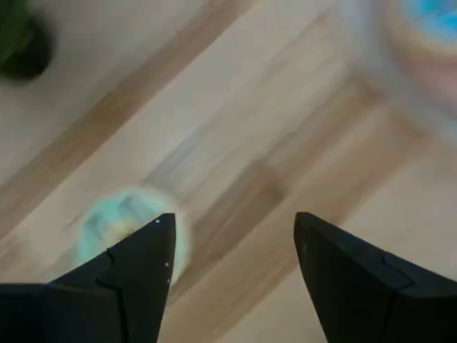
Fingertips to the teal-iced toy donut near (447, 28), what's the distance?
A) 10 cm B) 15 cm C) 22 cm D) 7 cm
-> C) 22 cm
